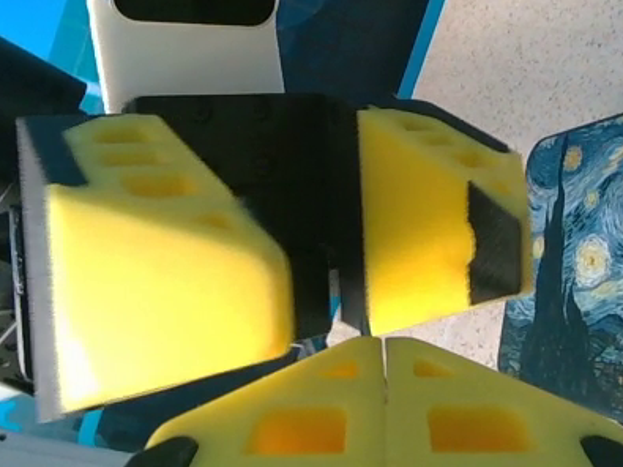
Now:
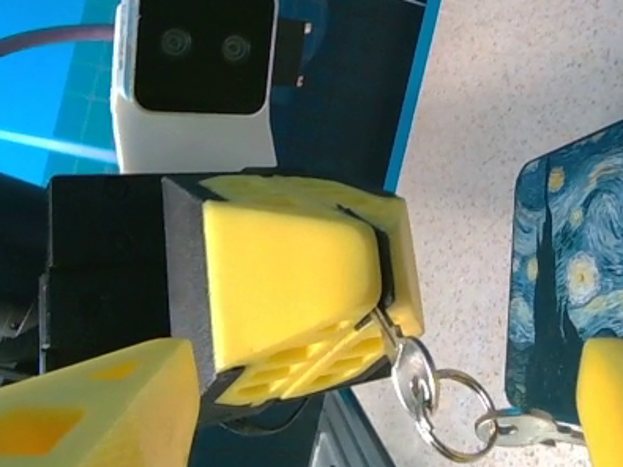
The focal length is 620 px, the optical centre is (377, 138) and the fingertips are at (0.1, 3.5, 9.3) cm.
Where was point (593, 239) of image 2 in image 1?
[608, 222]
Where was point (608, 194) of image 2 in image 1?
out of view
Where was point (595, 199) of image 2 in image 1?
[614, 182]
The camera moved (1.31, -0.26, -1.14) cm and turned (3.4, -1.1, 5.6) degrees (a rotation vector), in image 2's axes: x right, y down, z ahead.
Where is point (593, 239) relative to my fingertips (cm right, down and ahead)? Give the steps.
Same point in image 1: (608, 222)
Lens distortion: small
With the camera's turn undone = (608, 222) rotated by (-3.4, 1.1, -5.6) degrees = (633, 237)
Shift in x = 633 − 593 = 40 px
Pixels from centre = 633 − 377 = 256 px
Depth = (focal length × move right − pixels from centre × move ahead) / shift = (620 × 1.31 − 256 × (-1.14)) / 40 = (812.2 − (-291.84)) / 40 = 1104.04 / 40 = 27.6 cm
Right of the camera = (x − centre x) × depth / focal length = (593 − 377) × 27.6 / 620 = 9.6 cm
Down from the camera = (y − centre y) × depth / focal length = (239 − 138) × 27.6 / 620 = 4.5 cm
From the fingertips = (right, down, depth) − fingertips = (9.6, 4.5, 27.6) − (0.1, 3.5, 9.3) = (9.5, 1.0, 18.3) cm
Between the fingers? no
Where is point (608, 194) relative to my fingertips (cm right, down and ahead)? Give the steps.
Same point in image 1: out of view, so can't triangulate
Estimated depth ≈ 27.1 cm
Right of the camera = (x − centre x) × depth / focal length = (608 − 377) × 27.1 / 620 = 10.1 cm
Down from the camera = (y − centre y) × depth / focal length = (194 − 138) × 27.1 / 620 = 2.4 cm
From the fingertips = (right, down, depth) − fingertips = (10.1, 2.4, 27.1) − (0.1, 3.5, 9.3) = (10.0, -1.1, 17.8) cm
Between the fingers? no
